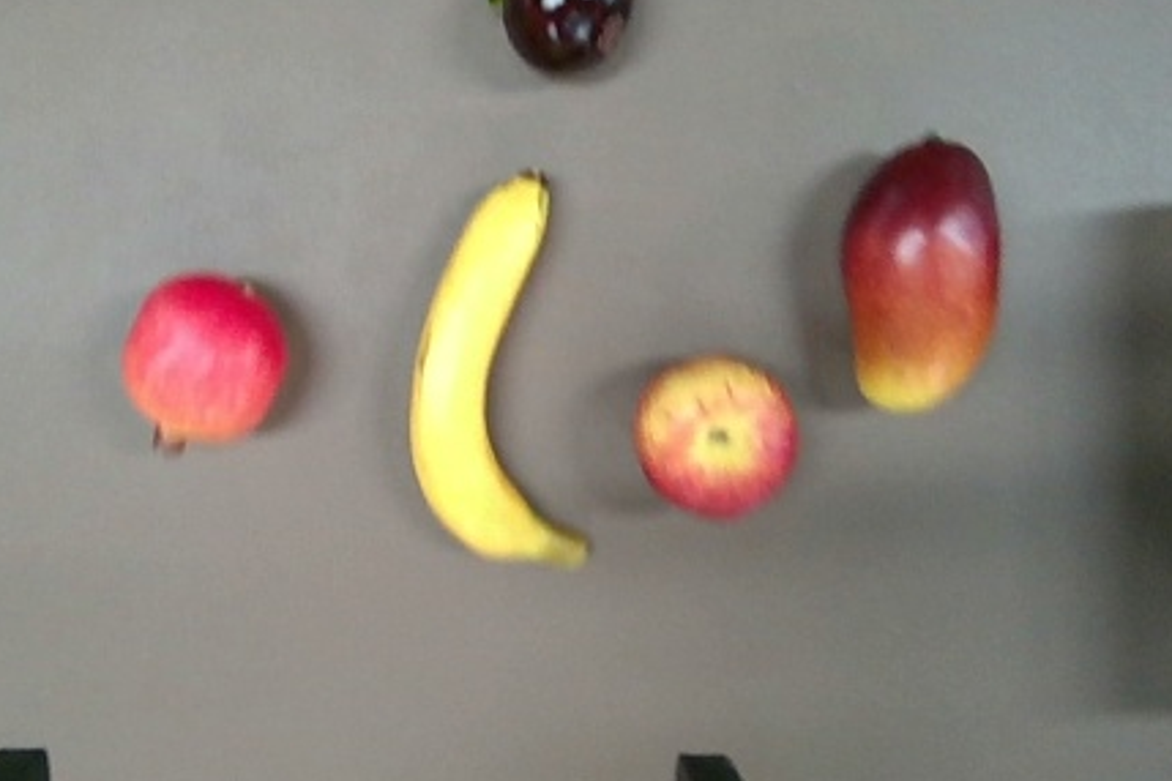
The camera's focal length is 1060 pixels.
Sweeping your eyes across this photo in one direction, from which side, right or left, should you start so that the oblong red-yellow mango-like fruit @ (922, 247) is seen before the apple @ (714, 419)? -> right
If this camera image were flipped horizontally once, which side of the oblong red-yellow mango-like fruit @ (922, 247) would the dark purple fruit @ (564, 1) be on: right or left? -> right
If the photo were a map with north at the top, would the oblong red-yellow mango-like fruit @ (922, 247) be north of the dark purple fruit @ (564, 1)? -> no
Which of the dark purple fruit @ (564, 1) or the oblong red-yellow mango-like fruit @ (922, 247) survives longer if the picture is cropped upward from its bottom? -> the dark purple fruit
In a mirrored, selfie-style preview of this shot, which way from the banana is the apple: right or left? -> left
